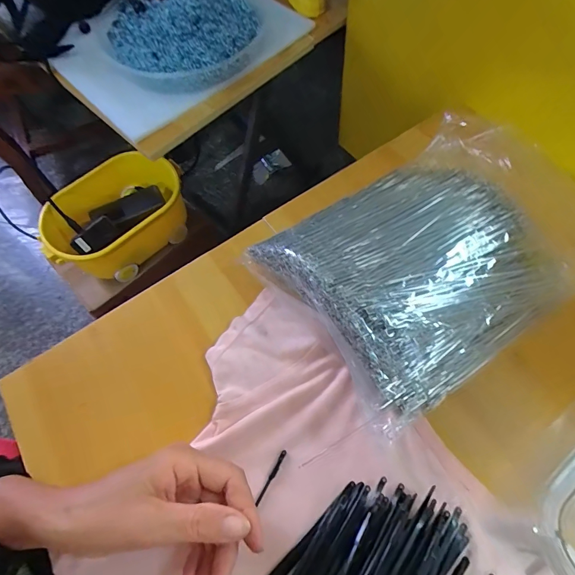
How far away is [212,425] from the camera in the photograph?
1.045ft

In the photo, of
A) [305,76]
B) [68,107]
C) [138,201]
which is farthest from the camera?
[305,76]

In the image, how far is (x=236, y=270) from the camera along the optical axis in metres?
0.38

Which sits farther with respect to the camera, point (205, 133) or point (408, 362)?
point (205, 133)

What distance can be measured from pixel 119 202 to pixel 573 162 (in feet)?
2.87

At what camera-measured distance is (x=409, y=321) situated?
0.920ft

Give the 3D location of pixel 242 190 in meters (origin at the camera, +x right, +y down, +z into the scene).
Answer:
(-0.135, -0.289, 1.131)

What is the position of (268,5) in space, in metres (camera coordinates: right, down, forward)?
(-0.025, -0.383, 0.516)

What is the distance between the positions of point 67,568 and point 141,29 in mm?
592

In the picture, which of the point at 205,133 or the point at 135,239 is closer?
the point at 135,239

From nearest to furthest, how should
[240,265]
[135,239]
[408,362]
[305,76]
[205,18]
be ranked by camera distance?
[408,362], [240,265], [205,18], [135,239], [305,76]

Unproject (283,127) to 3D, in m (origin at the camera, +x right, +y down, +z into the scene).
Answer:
(-0.014, -0.585, 1.387)

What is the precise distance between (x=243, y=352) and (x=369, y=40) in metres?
0.51

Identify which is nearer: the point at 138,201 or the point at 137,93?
the point at 137,93

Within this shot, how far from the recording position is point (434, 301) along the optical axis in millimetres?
289

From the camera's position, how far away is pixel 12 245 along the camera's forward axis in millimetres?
1063

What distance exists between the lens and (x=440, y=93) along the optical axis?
0.66 m

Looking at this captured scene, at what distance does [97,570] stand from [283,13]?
2.145 ft

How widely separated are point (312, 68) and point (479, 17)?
0.69m

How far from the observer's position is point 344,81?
0.63 metres

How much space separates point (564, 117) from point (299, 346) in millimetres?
695

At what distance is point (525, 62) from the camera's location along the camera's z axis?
61.9 cm

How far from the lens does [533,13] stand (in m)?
0.56
